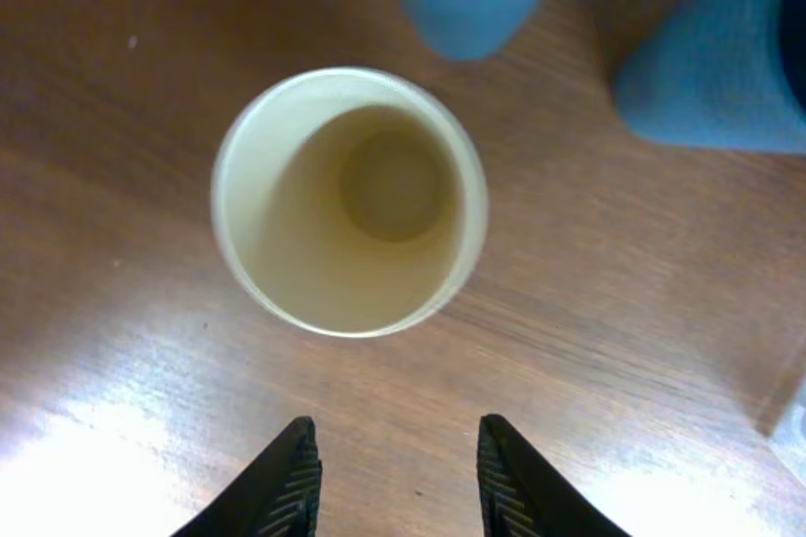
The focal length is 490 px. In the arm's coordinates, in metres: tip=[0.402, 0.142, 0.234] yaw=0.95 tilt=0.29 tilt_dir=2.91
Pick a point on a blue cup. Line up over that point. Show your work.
Blue cup: at (751, 79)
Spot straight below the gripper: (425, 326)
Error right in the image ≈ 0.099 m
Error up in the image ≈ 0.081 m
Image right, in the arm's axes = (cos(yaw), sin(yaw)) = (cos(0.95), sin(0.95)) = (0.582, 0.813)
Image up, in the arm's axes = (-sin(yaw), cos(yaw)) = (-0.813, 0.582)
Move = error right · image right + error up · image up = 0.099 · (0.582, 0.813) + 0.081 · (-0.813, 0.582) = (-0.008, 0.128) m
New position = tip + move = (0.402, 0.142) + (-0.008, 0.128) = (0.394, 0.270) m
Length of the move = √((-0.008)² + 0.128²) = 0.128 m
Lined up before moving (within 0.02 m)? 0.128 ≥ 0.02, so no
